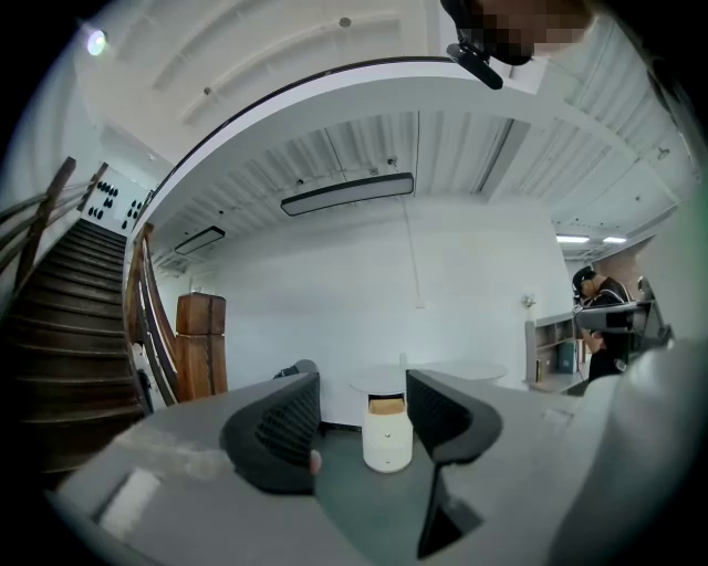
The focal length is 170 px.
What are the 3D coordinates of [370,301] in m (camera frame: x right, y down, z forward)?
(0.123, 0.155, 1.620)

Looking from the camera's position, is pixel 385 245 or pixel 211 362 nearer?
pixel 211 362

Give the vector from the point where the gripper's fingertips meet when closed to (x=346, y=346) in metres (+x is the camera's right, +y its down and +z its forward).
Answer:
(-0.112, 0.546, 1.467)

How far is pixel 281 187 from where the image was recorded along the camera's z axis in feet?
4.989

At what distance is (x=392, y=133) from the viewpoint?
1.027m

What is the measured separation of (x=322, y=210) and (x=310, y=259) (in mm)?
669

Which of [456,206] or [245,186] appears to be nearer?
[245,186]

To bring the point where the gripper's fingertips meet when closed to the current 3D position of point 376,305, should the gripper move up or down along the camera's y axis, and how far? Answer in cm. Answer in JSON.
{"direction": "down", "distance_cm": 14.2}

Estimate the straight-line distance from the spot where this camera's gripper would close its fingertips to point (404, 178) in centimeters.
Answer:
135.4

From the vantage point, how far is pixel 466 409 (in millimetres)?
53

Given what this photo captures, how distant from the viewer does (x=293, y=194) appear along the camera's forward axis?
1.637m

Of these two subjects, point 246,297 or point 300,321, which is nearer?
point 300,321

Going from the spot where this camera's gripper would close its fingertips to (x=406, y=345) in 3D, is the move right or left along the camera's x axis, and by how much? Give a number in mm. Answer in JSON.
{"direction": "right", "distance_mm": 442}

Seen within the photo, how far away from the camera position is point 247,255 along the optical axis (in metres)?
2.173

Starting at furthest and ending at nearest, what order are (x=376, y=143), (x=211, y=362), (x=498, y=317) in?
(x=498, y=317)
(x=376, y=143)
(x=211, y=362)

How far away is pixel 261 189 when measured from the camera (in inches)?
58.92

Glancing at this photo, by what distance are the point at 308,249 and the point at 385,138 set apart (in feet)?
4.560

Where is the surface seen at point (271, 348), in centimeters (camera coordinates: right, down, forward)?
(-100.3, 74.3, 176.2)

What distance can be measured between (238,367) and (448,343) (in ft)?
8.300

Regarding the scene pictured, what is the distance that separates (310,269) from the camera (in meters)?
1.853

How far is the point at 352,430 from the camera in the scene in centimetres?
136.3

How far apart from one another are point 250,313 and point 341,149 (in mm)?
2102

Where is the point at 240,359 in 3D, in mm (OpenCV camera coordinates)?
(-1546, 988, 1842)

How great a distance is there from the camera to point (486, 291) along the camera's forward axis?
1370 mm

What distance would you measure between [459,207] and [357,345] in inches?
72.63

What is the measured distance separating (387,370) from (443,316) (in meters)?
0.697

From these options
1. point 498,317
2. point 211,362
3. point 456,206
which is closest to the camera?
point 211,362
